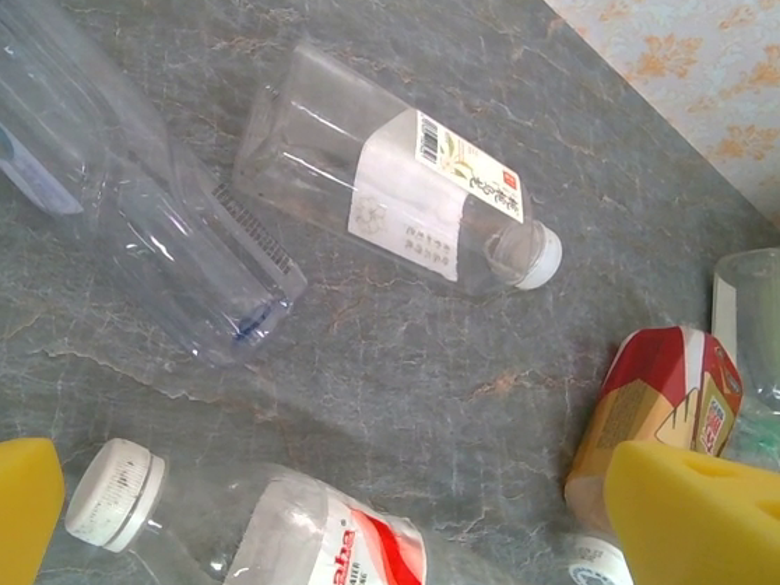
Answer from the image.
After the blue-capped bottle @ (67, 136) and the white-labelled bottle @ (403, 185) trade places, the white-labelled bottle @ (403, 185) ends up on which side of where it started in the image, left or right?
left

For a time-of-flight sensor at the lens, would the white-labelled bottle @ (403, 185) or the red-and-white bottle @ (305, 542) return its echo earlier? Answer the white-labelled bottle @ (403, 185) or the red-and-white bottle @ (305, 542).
the red-and-white bottle

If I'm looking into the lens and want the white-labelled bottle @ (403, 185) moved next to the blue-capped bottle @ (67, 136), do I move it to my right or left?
right

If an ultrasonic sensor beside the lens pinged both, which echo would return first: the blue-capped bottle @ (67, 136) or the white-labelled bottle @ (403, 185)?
the blue-capped bottle

